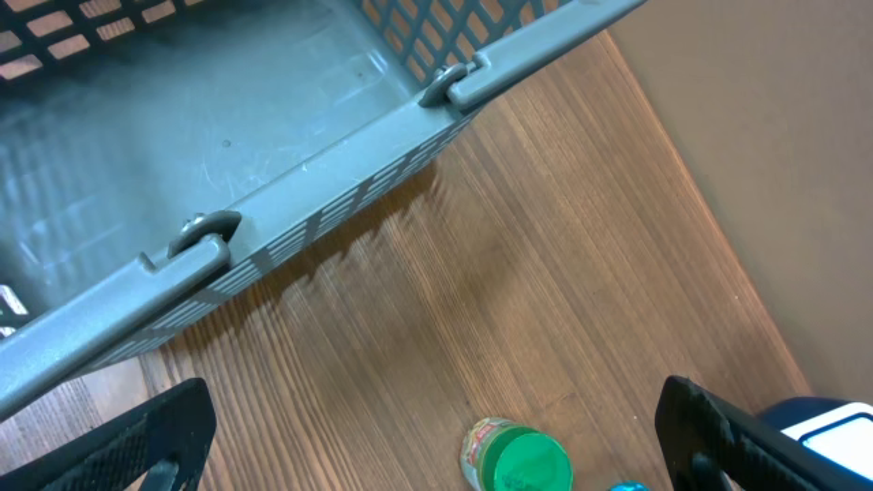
> how much do we translate the arm in the plane normal to the approach direction to target the grey plastic basket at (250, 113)
left 16.6 cm, then up 0.6 cm
> Relative to my gripper, is the green lid on the left or the right?
right
> How far in front of the end effector tip, along its axis, is the green lid?
15.5 cm
> Please estimate how far the grey plastic basket lies ahead of the gripper tips along its pointing axis.
33.1 cm
